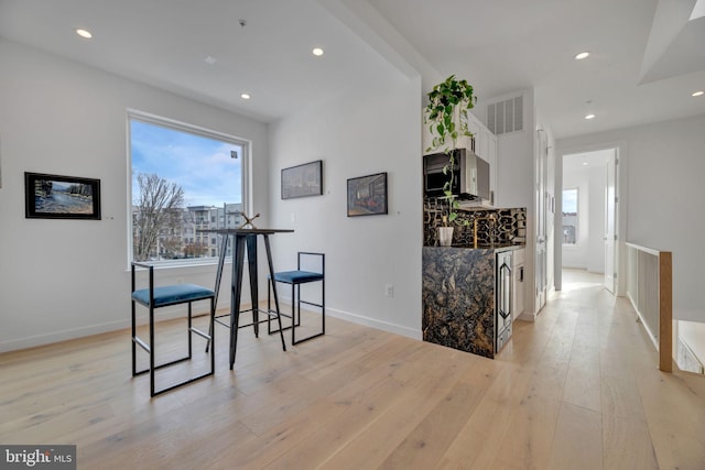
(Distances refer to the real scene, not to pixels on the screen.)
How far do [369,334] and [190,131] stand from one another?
3388 millimetres

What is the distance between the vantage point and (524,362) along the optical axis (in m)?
2.36

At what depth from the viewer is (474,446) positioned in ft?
4.75

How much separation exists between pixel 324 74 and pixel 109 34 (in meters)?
1.85

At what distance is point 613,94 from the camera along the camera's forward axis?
365cm

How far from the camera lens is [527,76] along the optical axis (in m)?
3.26

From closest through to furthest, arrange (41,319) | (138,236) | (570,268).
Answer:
(41,319), (138,236), (570,268)

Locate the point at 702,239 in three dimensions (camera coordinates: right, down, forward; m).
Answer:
(5.15, 0.06, 4.32)

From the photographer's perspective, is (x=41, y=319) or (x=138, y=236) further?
(x=138, y=236)

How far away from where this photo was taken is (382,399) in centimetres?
187

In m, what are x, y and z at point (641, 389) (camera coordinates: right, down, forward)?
(1.93, 1.03, 1.95)

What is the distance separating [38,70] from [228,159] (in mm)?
1944

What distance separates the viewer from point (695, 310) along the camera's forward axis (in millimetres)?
4383

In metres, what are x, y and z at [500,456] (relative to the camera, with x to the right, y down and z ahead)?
(0.70, 1.04, 1.38)

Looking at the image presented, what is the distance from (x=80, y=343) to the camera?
2734 millimetres

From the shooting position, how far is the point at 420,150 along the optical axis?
288 centimetres

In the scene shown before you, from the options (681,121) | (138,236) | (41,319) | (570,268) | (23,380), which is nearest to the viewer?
(23,380)

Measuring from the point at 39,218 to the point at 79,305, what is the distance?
893 millimetres

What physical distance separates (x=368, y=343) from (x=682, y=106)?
5357mm

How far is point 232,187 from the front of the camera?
4309 millimetres

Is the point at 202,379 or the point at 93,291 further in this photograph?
the point at 93,291

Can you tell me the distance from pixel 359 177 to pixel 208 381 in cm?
238

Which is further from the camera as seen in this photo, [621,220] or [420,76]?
[621,220]
